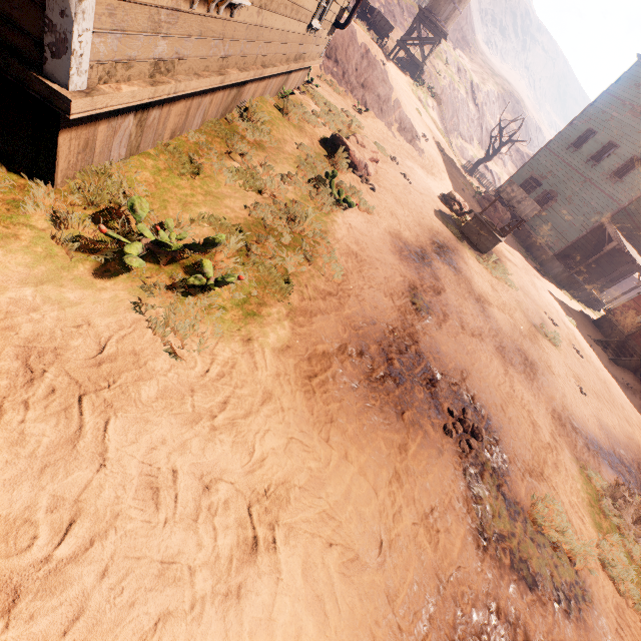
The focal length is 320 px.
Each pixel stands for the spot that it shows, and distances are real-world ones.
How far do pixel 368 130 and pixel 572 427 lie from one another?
13388 millimetres

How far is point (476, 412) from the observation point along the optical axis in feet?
16.8

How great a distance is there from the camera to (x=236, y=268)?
3.77 meters

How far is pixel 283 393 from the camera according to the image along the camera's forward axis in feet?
10.3

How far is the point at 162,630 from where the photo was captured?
174cm

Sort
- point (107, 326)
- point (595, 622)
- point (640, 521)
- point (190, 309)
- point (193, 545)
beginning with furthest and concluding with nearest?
point (640, 521) → point (595, 622) → point (190, 309) → point (107, 326) → point (193, 545)

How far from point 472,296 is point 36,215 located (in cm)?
883

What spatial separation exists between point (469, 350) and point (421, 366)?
203 centimetres

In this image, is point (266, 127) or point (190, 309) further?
point (266, 127)

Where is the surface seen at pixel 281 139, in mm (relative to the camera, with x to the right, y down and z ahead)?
(-866, -4061, 7199)

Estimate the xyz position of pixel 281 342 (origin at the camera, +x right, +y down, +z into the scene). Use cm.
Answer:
(-43, 24, 354)

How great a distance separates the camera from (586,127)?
21344 mm

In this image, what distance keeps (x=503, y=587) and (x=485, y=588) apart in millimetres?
304

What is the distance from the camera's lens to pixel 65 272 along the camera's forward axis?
8.50ft

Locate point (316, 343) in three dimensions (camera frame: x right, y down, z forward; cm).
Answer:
(-4, 27, 387)

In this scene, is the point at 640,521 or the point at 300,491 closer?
the point at 300,491

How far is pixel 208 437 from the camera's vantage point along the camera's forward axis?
2.48 metres

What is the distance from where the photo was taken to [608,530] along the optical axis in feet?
17.2

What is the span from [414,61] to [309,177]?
29730mm

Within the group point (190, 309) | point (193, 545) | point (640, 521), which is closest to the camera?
point (193, 545)

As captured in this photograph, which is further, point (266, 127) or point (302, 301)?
point (266, 127)

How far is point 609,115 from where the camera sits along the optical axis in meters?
20.4

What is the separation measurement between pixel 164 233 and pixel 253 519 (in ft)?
8.99
